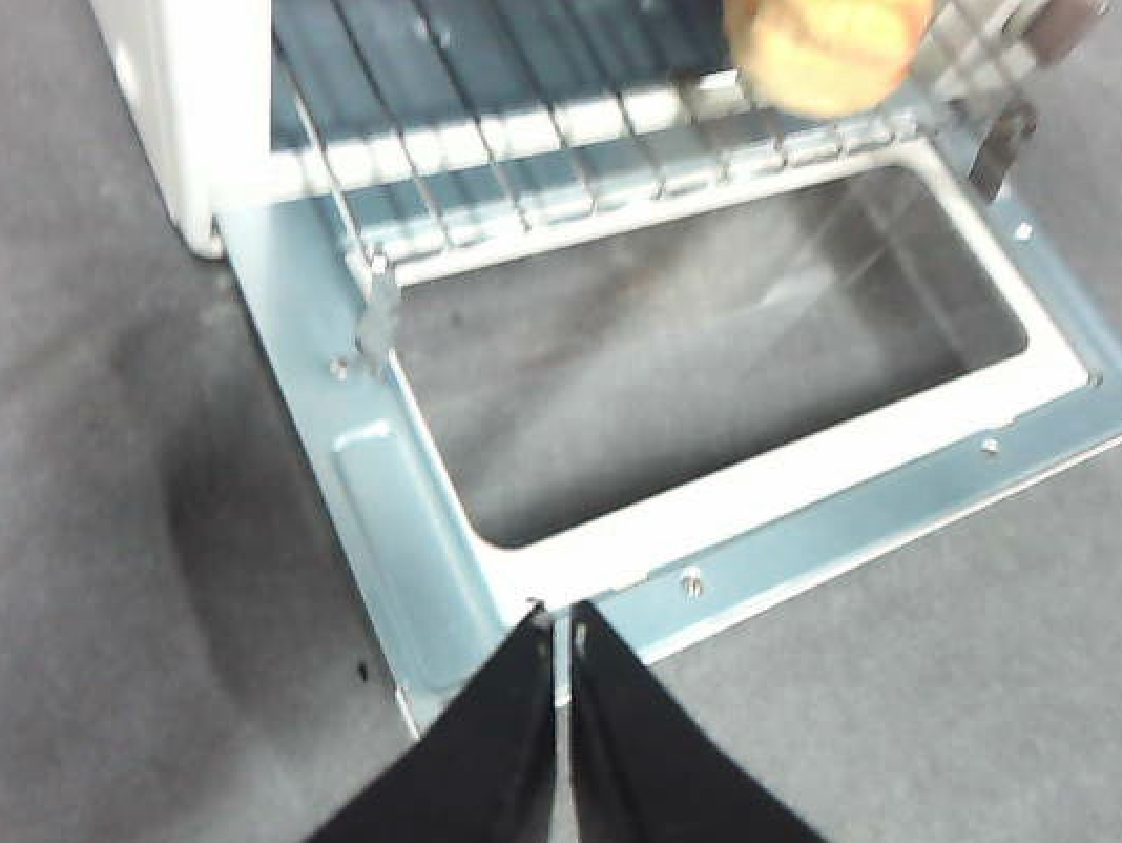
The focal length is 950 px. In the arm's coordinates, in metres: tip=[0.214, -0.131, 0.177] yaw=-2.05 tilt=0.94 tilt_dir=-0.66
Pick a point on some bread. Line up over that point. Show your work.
Bread: pixel (826, 3)
Going straight down, the gripper lands at: (426, 798)
Error right in the image ~ 0.092 m
Error up in the image ~ 0.213 m
Image right, in the arm's axes = (cos(yaw), sin(yaw)) = (cos(-2.05), sin(-2.05)) = (-0.461, -0.887)
Image up, in the arm's axes = (-sin(yaw), cos(yaw)) = (0.887, -0.461)
Move = error right * image right + error up * image up = 0.092 * (-0.461, -0.887) + 0.213 * (0.887, -0.461) = (0.147, -0.180) m
New position = tip + move = (0.214, -0.131) + (0.147, -0.180) = (0.361, -0.311) m
Length of the move = sqrt(0.147**2 + (-0.180)**2) = 0.232 m
Lined up before moving (within 0.02 m)? 0.232 >= 0.02, so no
